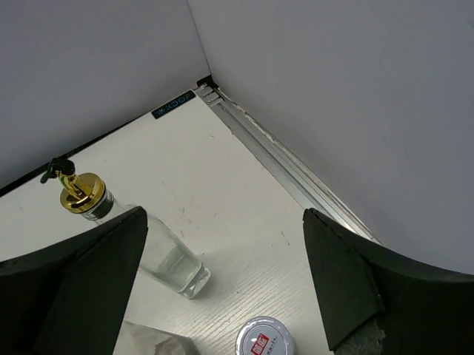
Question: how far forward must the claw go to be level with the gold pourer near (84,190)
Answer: Along the tool axis, the gold pourer near (84,190) sits beyond the tool tip by 5.4 centimeters.

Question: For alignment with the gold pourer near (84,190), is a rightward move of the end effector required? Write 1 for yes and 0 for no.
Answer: 0

